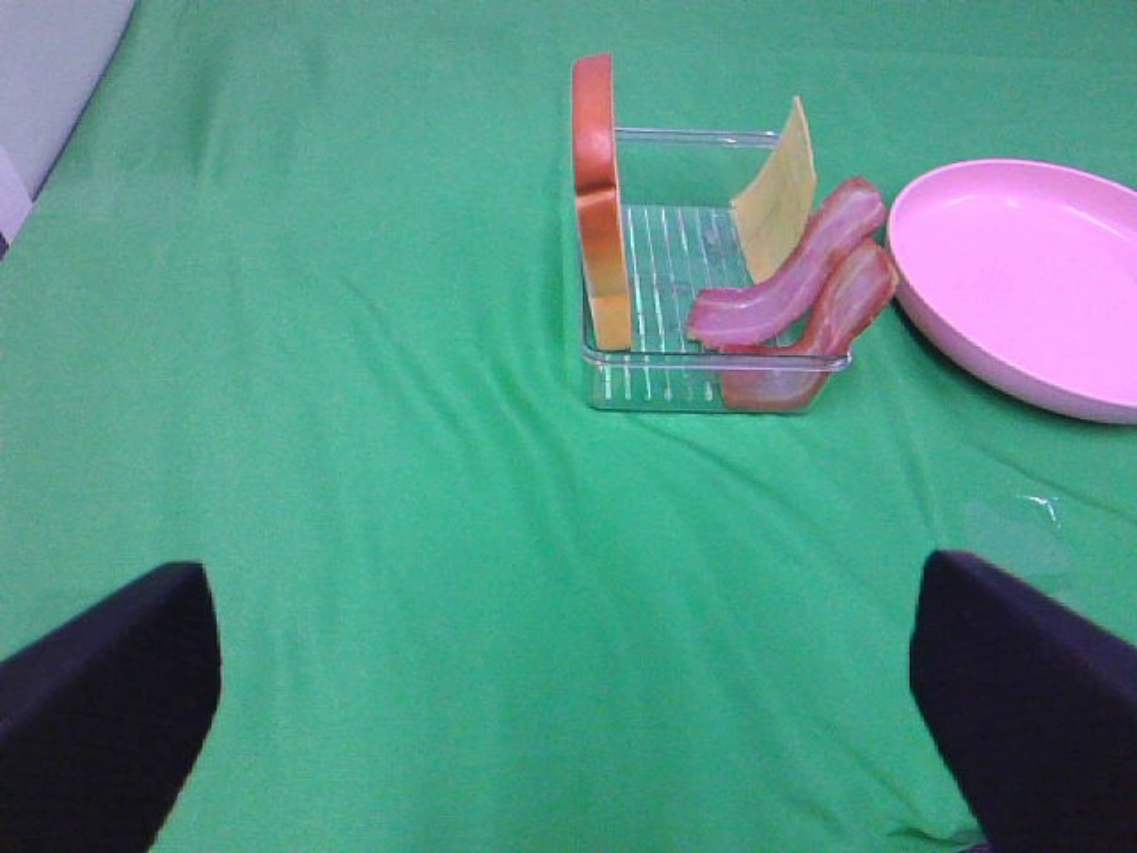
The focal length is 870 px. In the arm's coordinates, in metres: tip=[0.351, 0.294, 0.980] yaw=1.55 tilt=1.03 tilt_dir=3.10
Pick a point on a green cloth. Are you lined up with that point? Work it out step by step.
Green cloth: at (357, 446)
Where the gripper would land if lowered straight down: below the picture
Error right in the picture: about -0.089 m
Error up in the picture: about 0.199 m
Picture right, in the arm's axes = (cos(yaw), sin(yaw)) = (cos(1.55), sin(1.55)) = (0.021, 1.000)
Picture up, in the arm's axes = (-sin(yaw), cos(yaw)) = (-1.000, 0.021)
Move = error right * picture right + error up * picture up = -0.089 * (0.021, 1.000) + 0.199 * (-1.000, 0.021) = (-0.201, -0.085) m
Target = tip + move = (0.351, 0.294) + (-0.201, -0.085) = (0.150, 0.209) m
Distance to move = sqrt((-0.201)^2 + (-0.085)^2) = 0.218 m
Lined up (within 0.02 m)? 0.218 >= 0.02, so no
